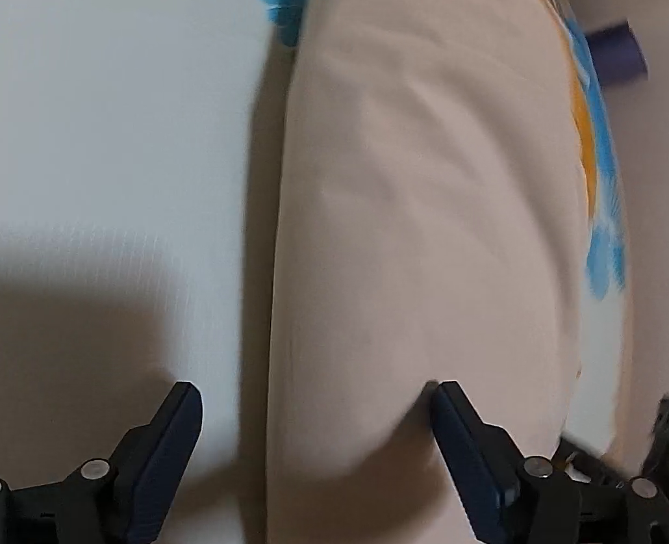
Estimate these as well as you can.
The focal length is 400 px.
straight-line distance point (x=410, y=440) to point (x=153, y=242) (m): 0.110
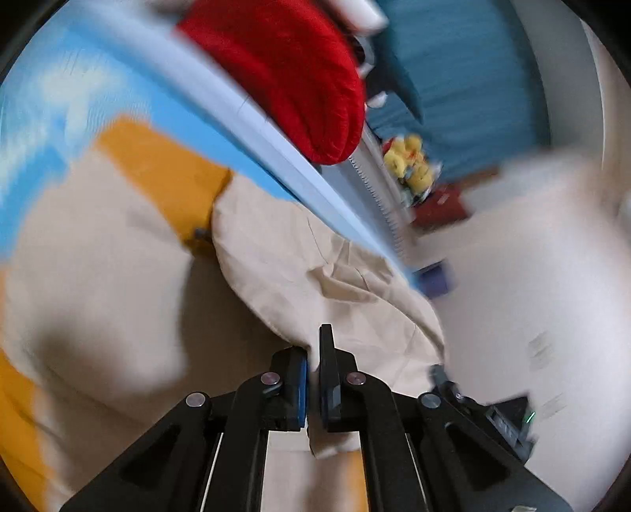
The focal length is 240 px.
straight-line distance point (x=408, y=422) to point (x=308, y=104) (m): 0.563
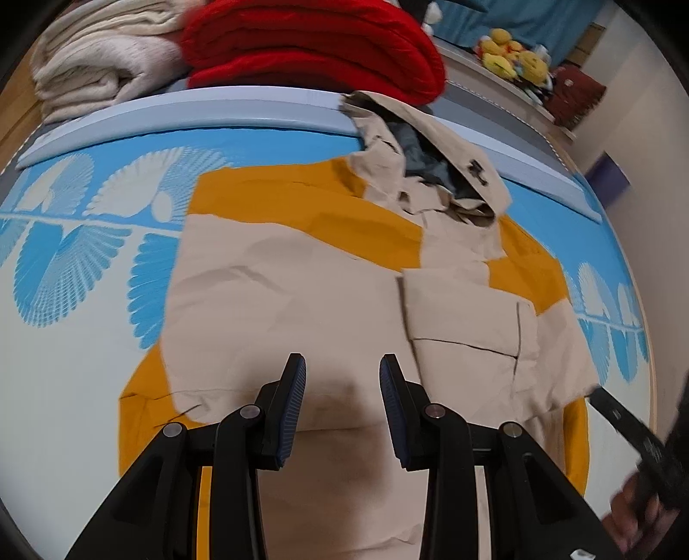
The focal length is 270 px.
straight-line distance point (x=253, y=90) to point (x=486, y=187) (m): 0.431
